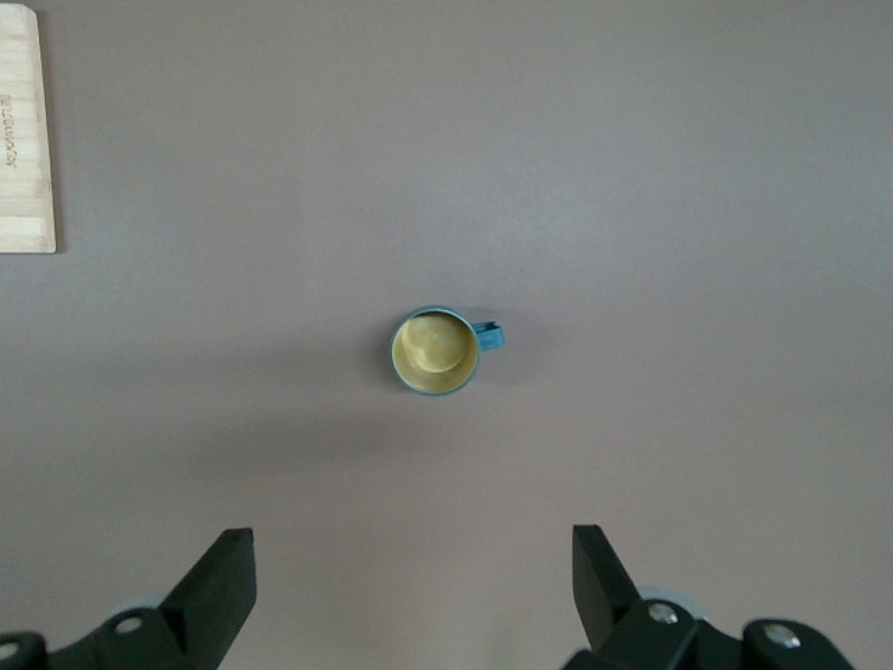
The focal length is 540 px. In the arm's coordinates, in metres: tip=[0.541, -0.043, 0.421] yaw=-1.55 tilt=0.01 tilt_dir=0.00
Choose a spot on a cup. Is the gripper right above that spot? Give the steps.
Cup: at (438, 345)
Spot straight below the gripper: (436, 353)
Gap right in the picture ≈ 0.003 m
Gap up in the picture ≈ 0.009 m
Picture right, in the arm's axes = (cos(yaw), sin(yaw)) = (cos(-1.55), sin(-1.55)) = (0.021, -1.000)
Picture up, in the arm's axes = (-sin(yaw), cos(yaw)) = (1.000, 0.021)
Move = gap right * picture right + gap up * picture up = 0.003 * (0.021, -1.000) + 0.009 * (1.000, 0.021) = (0.009, -0.003) m
New position = tip + move = (0.541, -0.043) + (0.009, -0.003) = (0.550, -0.046) m
Distance to move = sqrt(0.009^2 + (-0.003)^2) = 0.009 m
Lined up (within 0.02 m)? 0.009 < 0.02, so yes
